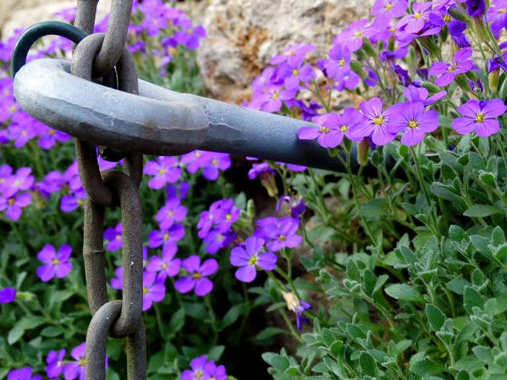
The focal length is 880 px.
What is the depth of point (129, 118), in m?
0.242
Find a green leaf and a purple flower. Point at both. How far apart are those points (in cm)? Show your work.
Green leaf: at (404, 293), depth ≈ 33.7 cm
Purple flower: at (412, 122), depth ≈ 32.6 cm
Difference across the image ≈ 6.5 cm
Depth difference = 33.7 − 32.6 = 1.1 cm
Total distance = √(difference across the image² + depth difference²) = √(6.5² + 1.1²) = 6.6 cm
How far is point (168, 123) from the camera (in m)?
0.248
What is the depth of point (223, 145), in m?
0.309
